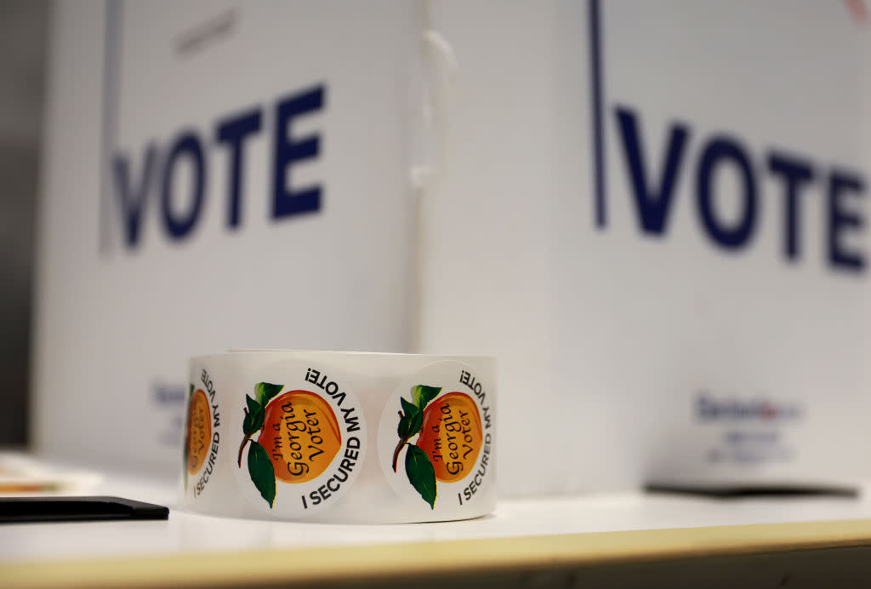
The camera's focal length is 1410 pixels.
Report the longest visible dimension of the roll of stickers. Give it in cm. 10.3 cm
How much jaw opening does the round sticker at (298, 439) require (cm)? 5.0 cm
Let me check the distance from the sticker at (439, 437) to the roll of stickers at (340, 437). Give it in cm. 3.5 cm
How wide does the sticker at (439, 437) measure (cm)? 5.0 cm
